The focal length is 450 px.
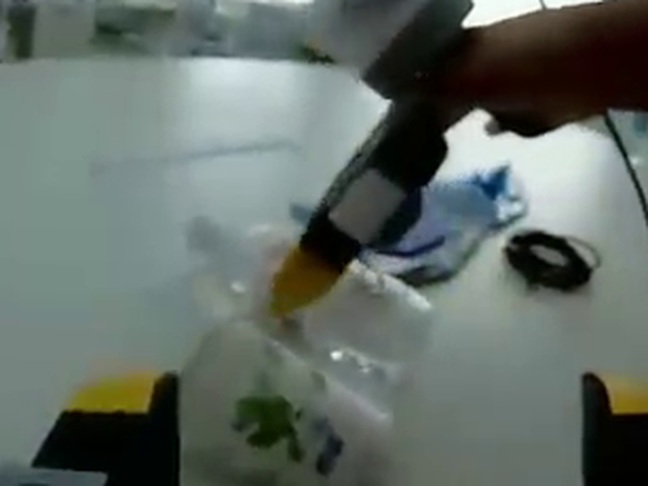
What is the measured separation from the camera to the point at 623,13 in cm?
14.0

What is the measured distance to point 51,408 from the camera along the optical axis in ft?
0.62

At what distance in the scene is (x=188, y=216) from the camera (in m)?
0.39

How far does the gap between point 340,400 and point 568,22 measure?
18.8 cm

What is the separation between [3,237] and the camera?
0.953 ft

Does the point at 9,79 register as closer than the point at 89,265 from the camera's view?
No

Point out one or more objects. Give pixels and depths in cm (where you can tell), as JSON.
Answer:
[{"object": "black cable coil", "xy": [551, 258]}, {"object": "cup", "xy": [296, 423], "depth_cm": 16.2}]

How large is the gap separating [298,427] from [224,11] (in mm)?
2923

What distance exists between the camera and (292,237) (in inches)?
11.15

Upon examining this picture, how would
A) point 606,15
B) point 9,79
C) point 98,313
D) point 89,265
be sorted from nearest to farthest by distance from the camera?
point 606,15, point 98,313, point 89,265, point 9,79

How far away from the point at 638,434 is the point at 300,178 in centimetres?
47.4

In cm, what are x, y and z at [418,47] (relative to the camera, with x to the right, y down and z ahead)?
(4.1, -8.6, 18.2)

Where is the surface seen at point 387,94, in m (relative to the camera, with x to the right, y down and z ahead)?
(0.028, -0.068, 0.195)

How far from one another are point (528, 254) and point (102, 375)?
0.39 meters

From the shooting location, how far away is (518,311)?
357mm

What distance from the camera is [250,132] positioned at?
63.2 cm

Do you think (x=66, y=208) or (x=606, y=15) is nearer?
(x=606, y=15)

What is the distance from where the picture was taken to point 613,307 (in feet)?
1.26
